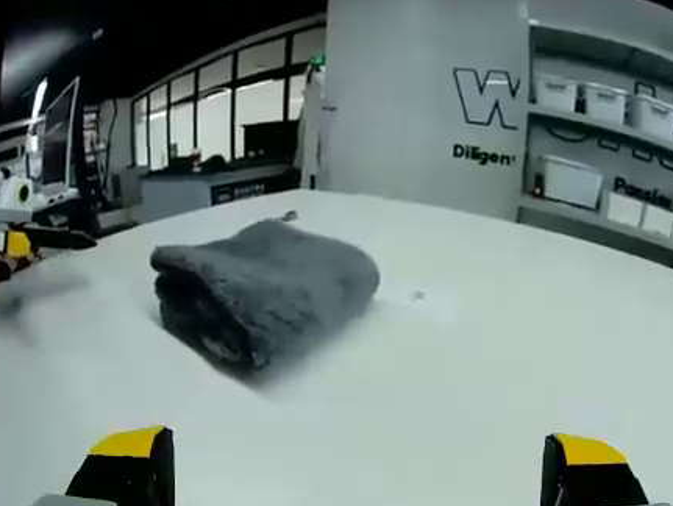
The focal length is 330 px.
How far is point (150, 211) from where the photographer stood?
269.4 cm

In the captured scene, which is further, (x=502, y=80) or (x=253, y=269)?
(x=502, y=80)

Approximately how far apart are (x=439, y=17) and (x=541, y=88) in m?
1.109

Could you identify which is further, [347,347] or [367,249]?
[367,249]

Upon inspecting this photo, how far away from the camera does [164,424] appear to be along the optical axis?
18.7 centimetres

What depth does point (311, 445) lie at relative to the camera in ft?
0.597

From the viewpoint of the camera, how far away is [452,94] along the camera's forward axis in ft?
7.428

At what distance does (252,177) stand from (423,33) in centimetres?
180.4

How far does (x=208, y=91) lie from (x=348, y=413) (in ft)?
17.801

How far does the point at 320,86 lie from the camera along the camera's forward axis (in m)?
2.505

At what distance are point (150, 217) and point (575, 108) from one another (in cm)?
345.0

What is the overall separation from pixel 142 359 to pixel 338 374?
0.180m

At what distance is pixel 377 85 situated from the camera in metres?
2.481

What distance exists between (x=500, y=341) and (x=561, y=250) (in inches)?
18.08

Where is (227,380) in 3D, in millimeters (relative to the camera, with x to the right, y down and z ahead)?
(-88, 99, 239)

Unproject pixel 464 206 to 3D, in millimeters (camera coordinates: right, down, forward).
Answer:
(999, -378, 2454)

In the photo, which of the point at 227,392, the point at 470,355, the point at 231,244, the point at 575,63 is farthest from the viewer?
the point at 575,63

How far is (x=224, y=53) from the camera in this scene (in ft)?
12.911

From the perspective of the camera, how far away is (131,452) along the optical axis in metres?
0.070

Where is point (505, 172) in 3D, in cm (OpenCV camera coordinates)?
(125.7, -63.5, 222.1)

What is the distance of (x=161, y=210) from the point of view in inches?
101.65

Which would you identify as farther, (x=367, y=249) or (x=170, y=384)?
(x=367, y=249)

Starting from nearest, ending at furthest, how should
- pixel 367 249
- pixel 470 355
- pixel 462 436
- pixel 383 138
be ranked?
1. pixel 462 436
2. pixel 470 355
3. pixel 367 249
4. pixel 383 138
